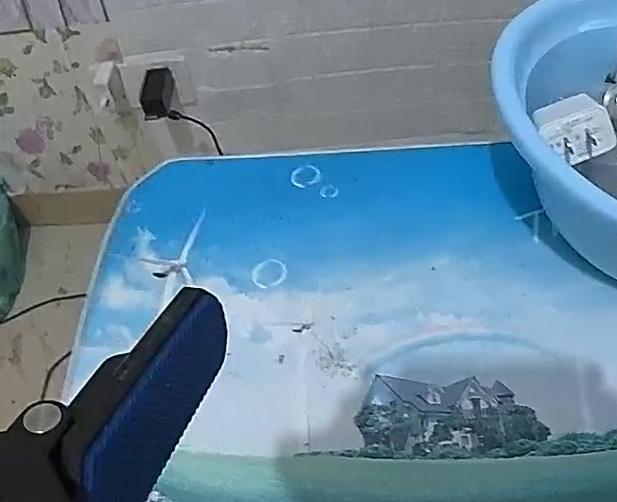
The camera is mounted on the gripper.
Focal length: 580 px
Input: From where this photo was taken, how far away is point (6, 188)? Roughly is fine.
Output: 1117 mm
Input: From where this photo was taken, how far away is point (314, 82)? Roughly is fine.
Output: 875 mm
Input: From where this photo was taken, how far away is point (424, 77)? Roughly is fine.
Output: 856 mm
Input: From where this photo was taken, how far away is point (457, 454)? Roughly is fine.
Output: 270 mm
